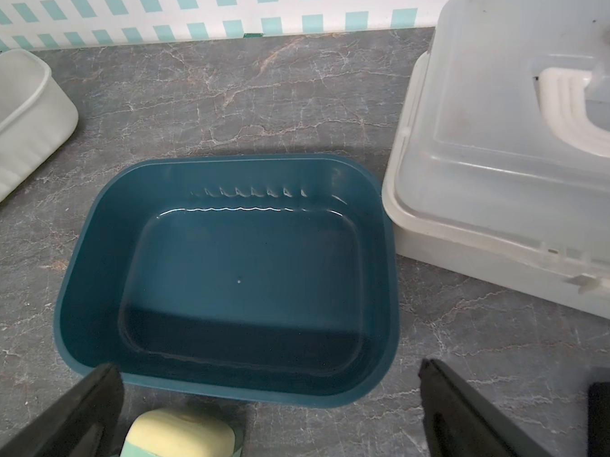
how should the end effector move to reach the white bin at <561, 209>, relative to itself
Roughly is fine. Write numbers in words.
right: six inches, then up: one inch, then forward: three inches
